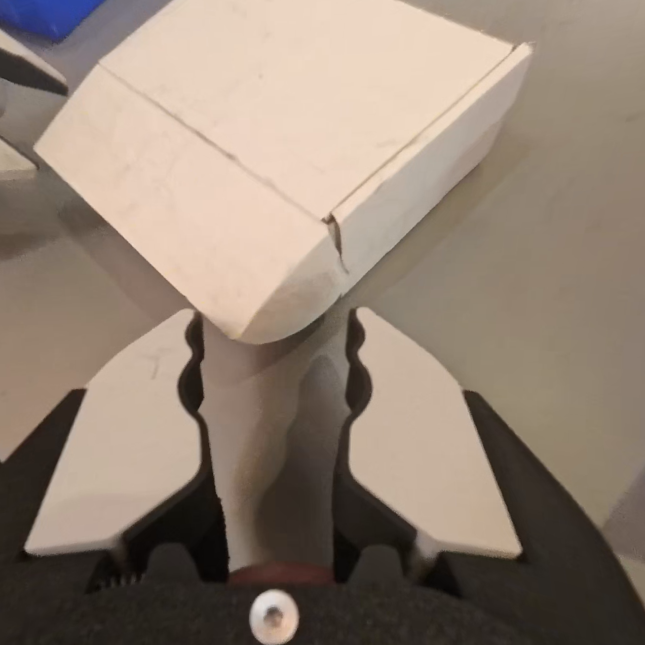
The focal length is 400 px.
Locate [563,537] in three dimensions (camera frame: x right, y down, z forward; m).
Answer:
(0.037, 0.034, 0.065)

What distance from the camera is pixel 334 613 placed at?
0.05 meters

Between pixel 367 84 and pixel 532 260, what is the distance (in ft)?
0.33

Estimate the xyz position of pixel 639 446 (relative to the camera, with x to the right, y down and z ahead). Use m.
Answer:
(0.111, 0.045, 0.154)

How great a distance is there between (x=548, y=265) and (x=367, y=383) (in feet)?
0.43

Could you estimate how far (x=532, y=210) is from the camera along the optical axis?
0.20m

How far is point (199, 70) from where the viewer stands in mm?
169

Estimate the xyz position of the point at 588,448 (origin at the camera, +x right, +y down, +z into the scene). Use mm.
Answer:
(95, 47, 155)

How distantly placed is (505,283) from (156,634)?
0.589 ft

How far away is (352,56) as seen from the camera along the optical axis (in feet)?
0.54

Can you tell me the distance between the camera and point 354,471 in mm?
72

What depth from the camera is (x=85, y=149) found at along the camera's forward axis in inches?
6.68

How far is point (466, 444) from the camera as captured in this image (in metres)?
0.08

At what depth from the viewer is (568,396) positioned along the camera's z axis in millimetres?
163

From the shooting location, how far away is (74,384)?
0.580ft
